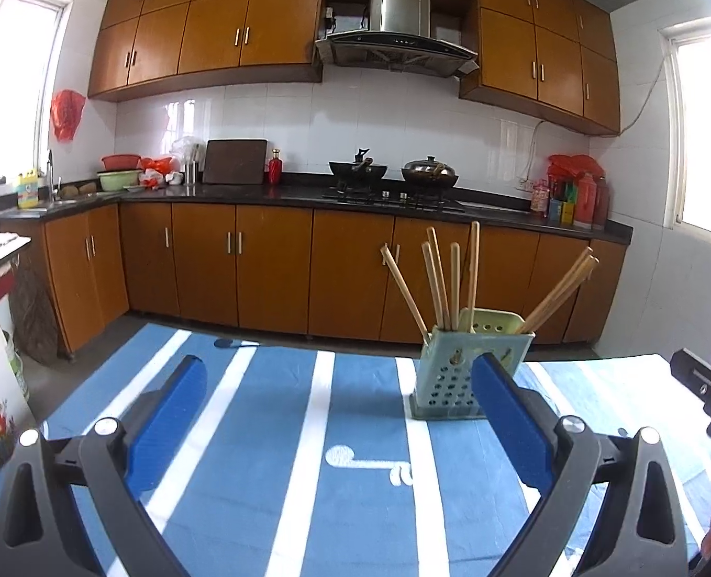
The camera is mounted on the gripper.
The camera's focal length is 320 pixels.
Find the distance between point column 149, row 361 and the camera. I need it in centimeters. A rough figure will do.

42

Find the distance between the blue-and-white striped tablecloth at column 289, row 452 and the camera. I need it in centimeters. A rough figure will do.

33

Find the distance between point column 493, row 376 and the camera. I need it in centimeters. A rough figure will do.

10

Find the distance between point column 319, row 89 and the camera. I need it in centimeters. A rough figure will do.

169

